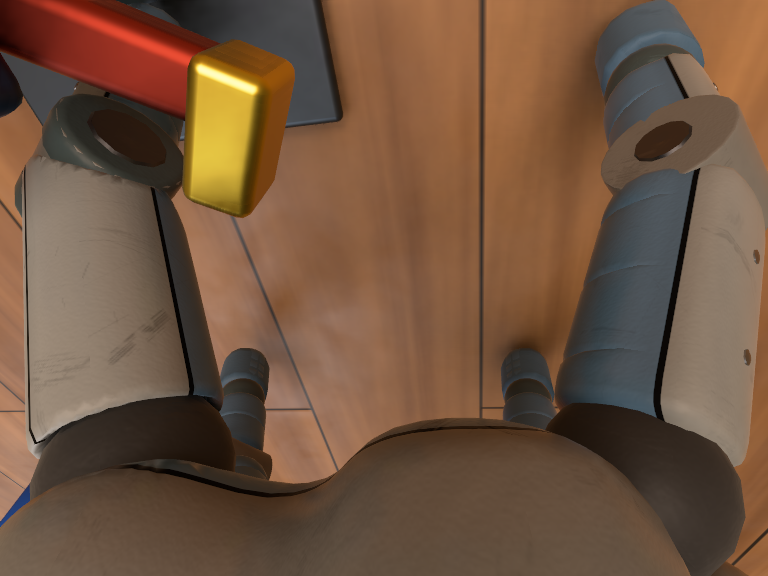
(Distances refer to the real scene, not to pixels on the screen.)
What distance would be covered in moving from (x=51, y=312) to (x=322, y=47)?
10.6 cm

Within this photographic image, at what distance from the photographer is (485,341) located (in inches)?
7.87

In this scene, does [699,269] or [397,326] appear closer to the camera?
[699,269]

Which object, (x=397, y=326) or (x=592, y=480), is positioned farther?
(x=397, y=326)

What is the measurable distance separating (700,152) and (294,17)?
0.358ft

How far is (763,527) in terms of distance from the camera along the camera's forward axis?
28.9 centimetres

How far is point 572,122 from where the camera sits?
134 mm

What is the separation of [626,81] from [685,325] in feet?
0.208

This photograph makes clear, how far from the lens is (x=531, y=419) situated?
15.0 cm

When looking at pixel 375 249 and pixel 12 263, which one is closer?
pixel 375 249

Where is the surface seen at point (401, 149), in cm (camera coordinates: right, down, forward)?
(0.6, -4.9, 14.5)

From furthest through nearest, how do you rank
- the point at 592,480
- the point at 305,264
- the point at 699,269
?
the point at 305,264, the point at 699,269, the point at 592,480

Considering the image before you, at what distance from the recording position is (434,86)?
0.430 ft

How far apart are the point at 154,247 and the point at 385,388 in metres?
0.183

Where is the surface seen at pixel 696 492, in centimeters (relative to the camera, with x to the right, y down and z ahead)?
(3.3, 2.2, 4.3)

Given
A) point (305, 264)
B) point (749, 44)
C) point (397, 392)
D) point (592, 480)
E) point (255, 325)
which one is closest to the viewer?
point (592, 480)

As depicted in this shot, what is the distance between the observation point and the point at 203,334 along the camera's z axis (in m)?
0.062

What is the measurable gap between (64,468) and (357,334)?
0.532 ft

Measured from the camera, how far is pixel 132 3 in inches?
4.10

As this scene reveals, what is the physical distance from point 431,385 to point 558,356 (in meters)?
0.067

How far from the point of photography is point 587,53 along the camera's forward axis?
0.122 metres

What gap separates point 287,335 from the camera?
210 millimetres

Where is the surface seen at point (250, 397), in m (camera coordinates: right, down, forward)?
(-0.053, 0.044, 0.164)
